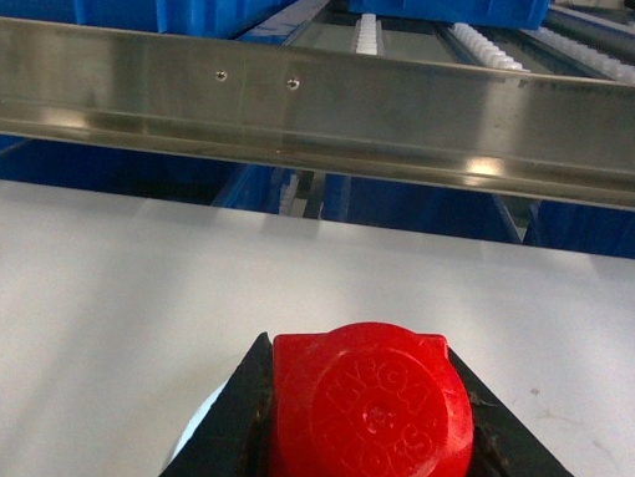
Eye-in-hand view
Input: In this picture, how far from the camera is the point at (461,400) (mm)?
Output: 74 mm.
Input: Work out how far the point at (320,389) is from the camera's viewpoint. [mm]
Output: 69 mm.
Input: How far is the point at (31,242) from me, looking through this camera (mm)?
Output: 447 mm.
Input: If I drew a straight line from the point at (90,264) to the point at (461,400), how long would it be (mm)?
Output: 422 mm.
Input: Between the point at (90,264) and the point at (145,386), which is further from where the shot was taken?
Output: The point at (90,264).
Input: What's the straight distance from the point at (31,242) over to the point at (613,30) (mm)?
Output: 890 mm.
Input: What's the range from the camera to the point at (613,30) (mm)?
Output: 809 mm.
